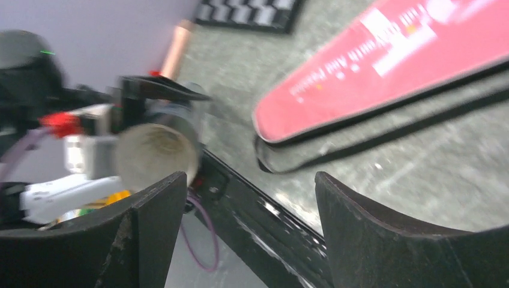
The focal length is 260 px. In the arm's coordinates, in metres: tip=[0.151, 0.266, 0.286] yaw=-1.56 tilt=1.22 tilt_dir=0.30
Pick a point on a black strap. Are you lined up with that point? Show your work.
Black strap: at (453, 112)
Going straight down, the gripper lands at: (378, 195)
Error right in the picture ≈ 0.102 m
Error up in the picture ≈ 0.099 m
Picture right, in the arm's axes = (cos(yaw), sin(yaw)) = (cos(-1.56), sin(-1.56)) = (0.011, -1.000)
Picture up, in the arm's axes = (-sin(yaw), cos(yaw)) = (1.000, 0.011)
Move = error right × picture right + error up × picture up = 0.102 × (0.011, -1.000) + 0.099 × (1.000, 0.011) = (0.100, -0.101) m
Target = tip + move = (0.151, 0.266) + (0.100, -0.101) = (0.251, 0.165) m
Length of the move = √(0.100² + (-0.101)²) = 0.142 m
Lined up (within 0.02 m)? 0.142 ≥ 0.02, so no
